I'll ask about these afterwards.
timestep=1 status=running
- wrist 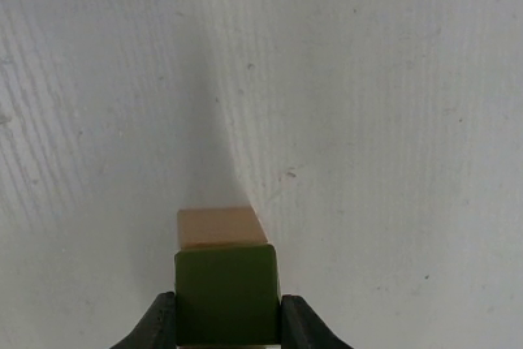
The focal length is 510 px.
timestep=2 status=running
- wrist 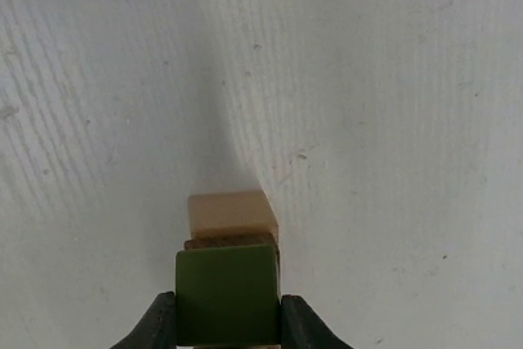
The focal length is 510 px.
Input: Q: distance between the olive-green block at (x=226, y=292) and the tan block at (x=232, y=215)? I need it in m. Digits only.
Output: 0.046
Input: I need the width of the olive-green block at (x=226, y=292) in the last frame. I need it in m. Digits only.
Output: 0.028
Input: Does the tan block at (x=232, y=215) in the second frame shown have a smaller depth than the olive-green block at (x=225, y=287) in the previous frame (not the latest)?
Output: no
